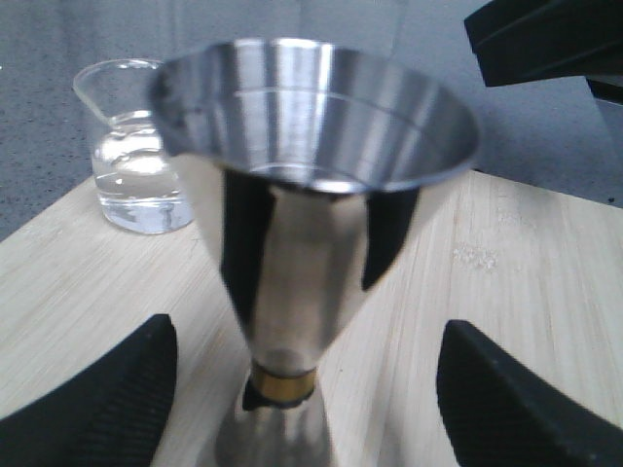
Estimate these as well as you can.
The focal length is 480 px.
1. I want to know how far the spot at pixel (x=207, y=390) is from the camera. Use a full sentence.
The camera is separated from the spot at pixel (x=207, y=390) by 15.5 cm.
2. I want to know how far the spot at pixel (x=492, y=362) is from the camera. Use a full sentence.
The camera is separated from the spot at pixel (x=492, y=362) by 9.3 cm.
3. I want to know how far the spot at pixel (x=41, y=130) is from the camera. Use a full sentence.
The camera is separated from the spot at pixel (x=41, y=130) by 29.3 cm.
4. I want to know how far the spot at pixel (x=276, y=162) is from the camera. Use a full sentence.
The camera is separated from the spot at pixel (x=276, y=162) by 9.1 cm.
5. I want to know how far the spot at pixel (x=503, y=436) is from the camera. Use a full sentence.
The camera is separated from the spot at pixel (x=503, y=436) by 8.5 cm.
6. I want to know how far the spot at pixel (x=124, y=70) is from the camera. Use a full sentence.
The camera is separated from the spot at pixel (x=124, y=70) by 19.9 cm.
